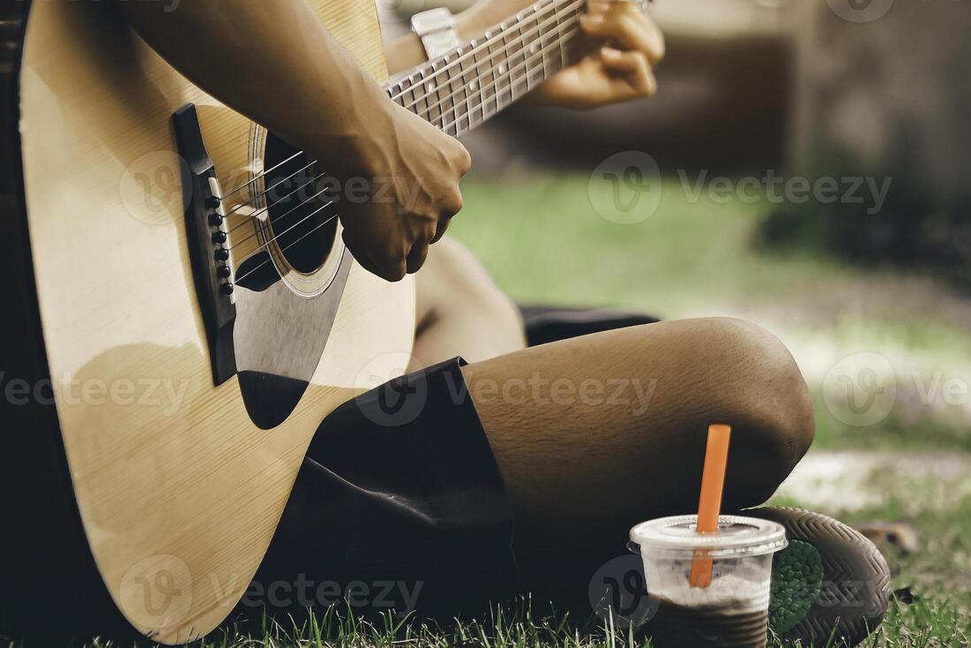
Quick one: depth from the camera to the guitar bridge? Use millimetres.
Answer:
Roughly 1091 mm.
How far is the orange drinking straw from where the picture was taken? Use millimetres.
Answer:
Looks like 1079 mm.
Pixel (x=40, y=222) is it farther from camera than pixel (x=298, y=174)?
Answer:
No
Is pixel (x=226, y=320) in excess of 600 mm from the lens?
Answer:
Yes
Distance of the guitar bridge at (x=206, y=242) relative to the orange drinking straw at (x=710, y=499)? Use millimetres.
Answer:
My estimate is 326 mm.
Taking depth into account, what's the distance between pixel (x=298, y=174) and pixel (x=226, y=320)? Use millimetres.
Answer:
Best guess: 133 mm.
